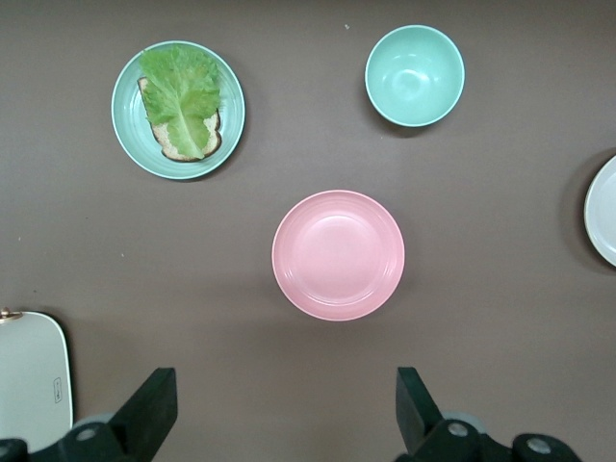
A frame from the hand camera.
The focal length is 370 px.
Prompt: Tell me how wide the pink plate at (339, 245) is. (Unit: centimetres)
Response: Close to 19.6 centimetres.

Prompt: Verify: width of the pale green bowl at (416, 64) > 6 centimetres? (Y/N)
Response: Y

